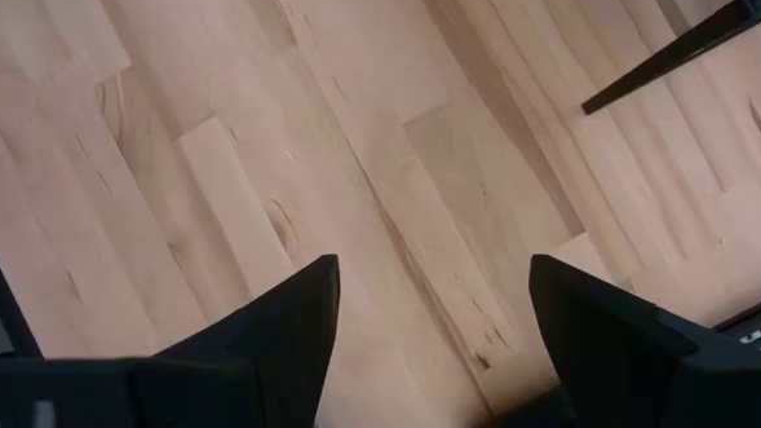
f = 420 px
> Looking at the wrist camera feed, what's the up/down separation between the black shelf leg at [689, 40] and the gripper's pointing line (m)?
up by 0.056
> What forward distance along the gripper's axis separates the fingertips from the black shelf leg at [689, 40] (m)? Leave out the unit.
0.128
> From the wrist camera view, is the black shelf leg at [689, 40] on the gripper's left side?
no
